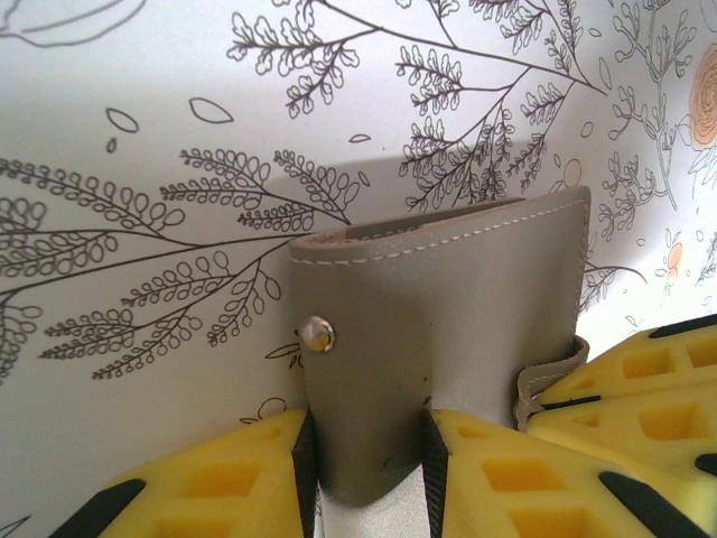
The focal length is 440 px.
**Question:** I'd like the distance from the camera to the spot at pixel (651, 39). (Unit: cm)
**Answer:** 14.0 cm

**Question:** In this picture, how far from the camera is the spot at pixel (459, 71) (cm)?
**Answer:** 9.8 cm

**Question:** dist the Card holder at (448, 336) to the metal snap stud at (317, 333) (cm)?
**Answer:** 2.8 cm

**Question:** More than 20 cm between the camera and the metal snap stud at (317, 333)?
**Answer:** no

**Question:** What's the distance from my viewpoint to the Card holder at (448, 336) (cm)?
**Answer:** 8.8 cm

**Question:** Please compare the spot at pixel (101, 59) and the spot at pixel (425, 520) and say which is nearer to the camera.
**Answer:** the spot at pixel (101, 59)

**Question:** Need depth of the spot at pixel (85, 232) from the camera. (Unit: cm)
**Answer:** 6.4 cm

